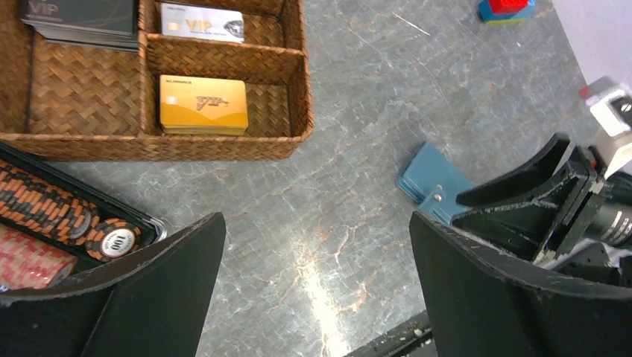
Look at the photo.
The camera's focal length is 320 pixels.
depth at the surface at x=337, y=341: 0.37 m
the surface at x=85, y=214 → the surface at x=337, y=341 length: 0.29 m
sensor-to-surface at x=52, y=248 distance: 0.26 m
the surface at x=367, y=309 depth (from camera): 0.39 m
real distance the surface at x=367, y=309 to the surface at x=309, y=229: 0.12 m
